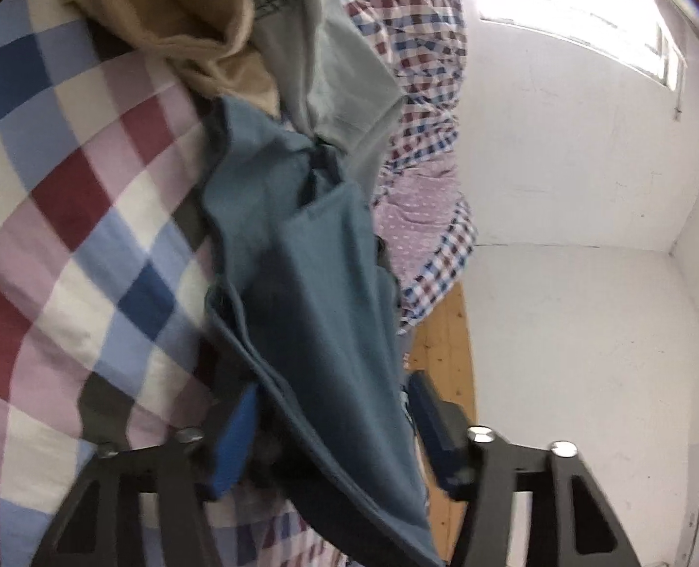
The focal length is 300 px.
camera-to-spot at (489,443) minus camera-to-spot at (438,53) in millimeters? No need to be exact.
-436 millimeters
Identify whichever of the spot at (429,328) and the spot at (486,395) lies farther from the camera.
the spot at (429,328)
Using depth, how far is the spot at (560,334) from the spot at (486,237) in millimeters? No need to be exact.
650 millimeters
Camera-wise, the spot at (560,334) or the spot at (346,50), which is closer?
the spot at (346,50)
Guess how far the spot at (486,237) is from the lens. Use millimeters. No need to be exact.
1489 millimeters
